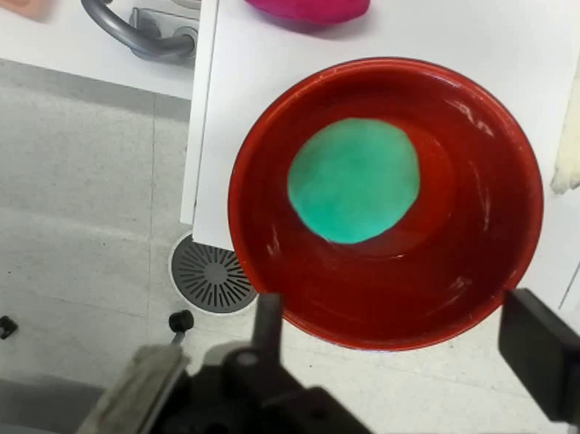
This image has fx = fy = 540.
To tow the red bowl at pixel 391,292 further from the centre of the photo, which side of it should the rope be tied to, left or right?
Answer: Right.
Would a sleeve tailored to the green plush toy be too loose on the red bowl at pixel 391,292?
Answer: No.
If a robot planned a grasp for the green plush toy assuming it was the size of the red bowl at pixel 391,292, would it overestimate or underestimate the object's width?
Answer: Overestimate.
